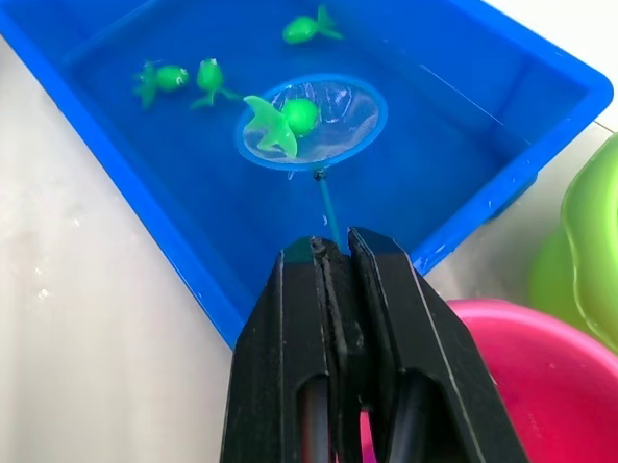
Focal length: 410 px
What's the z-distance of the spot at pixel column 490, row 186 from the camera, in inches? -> 6.5
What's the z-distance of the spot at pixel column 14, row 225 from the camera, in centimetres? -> 25.7
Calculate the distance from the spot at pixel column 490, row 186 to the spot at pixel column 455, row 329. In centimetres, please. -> 11.9
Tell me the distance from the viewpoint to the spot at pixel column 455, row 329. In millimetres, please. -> 62
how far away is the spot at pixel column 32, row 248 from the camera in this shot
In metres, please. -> 0.249
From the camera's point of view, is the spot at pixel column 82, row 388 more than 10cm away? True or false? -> true
